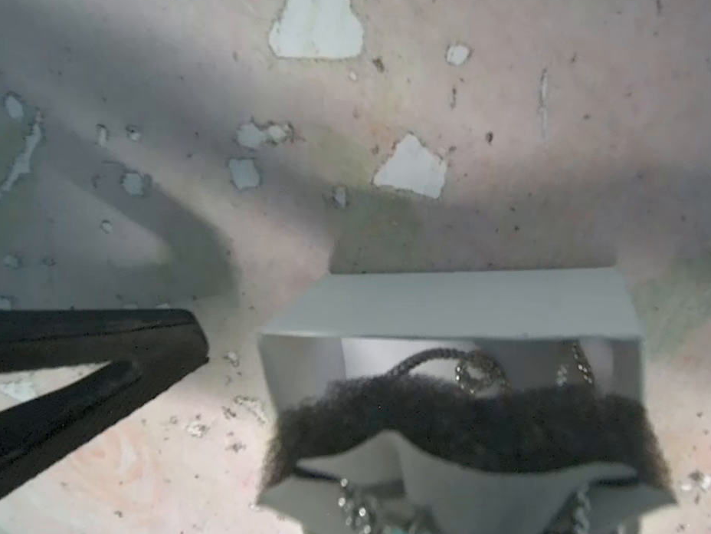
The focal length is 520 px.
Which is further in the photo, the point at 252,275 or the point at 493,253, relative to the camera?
the point at 252,275

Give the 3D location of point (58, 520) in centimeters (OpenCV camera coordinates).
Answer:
(-9.6, 7.9, 20.0)

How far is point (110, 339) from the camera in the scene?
0.403ft

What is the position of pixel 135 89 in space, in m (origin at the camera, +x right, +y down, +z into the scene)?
(-0.051, -0.040, 0.134)

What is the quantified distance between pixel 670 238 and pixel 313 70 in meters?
0.085

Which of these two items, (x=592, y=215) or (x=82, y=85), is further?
(x=82, y=85)

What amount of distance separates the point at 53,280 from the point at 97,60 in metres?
0.060

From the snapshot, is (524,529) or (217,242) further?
(217,242)

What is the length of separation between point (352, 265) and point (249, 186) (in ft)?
0.100

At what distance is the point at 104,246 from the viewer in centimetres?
15.4

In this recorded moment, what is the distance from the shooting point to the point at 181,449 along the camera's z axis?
17.0 centimetres

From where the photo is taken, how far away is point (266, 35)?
0.388 feet

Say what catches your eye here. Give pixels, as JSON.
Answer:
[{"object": "open box", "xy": [472, 298]}, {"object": "necklace", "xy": [359, 509]}]

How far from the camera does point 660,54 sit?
91mm

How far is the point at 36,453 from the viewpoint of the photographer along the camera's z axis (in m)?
0.124

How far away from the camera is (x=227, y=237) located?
0.457 ft

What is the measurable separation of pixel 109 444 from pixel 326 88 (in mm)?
126

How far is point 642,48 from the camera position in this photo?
0.300 feet
